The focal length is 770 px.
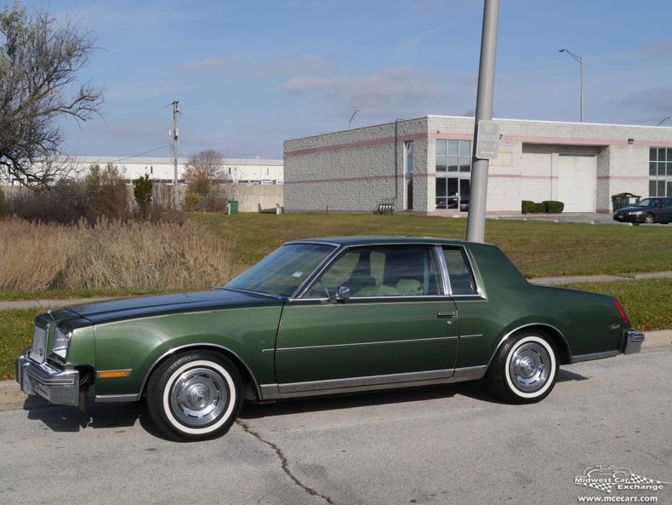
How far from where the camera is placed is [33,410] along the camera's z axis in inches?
264

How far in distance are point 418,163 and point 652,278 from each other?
32760 millimetres

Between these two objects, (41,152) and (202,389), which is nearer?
(202,389)

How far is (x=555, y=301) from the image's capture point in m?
7.04

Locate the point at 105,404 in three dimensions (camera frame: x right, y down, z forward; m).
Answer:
(-2.04, 1.35, 6.83)

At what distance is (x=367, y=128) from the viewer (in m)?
52.2

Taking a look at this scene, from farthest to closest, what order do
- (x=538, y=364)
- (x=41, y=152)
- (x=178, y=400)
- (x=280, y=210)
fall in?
(x=280, y=210)
(x=41, y=152)
(x=538, y=364)
(x=178, y=400)

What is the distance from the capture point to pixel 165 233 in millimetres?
15688

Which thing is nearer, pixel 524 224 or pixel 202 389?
pixel 202 389

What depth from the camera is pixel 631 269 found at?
16.9 m

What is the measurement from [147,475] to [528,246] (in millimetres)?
20766

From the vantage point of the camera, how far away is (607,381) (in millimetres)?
7902

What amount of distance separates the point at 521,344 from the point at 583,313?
73 centimetres

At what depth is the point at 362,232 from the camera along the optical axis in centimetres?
3375

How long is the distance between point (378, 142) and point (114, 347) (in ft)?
151

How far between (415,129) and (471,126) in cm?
368

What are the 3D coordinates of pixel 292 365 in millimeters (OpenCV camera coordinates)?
(-341, 880, 6004)

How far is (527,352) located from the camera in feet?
22.8

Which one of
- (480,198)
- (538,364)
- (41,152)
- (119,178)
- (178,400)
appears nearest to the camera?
(178,400)

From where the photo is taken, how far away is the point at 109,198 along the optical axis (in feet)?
87.8

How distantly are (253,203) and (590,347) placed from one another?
68586 millimetres

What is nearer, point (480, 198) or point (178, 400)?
point (178, 400)

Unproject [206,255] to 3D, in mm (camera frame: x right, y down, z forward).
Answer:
(-2607, 51, 15516)
